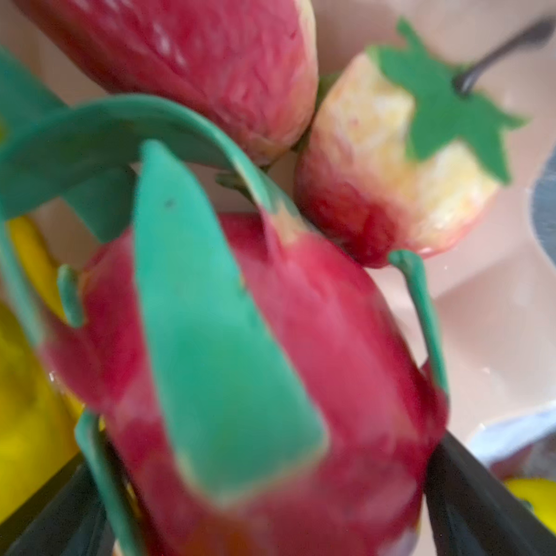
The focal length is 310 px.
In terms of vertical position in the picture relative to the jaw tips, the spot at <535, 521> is further down.
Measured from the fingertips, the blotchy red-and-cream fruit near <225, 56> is 3.9 inches away.
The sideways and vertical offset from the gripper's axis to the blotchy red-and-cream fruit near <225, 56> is 0.4 inches left and 3.8 inches up.
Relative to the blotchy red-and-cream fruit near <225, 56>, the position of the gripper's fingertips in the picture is lower.
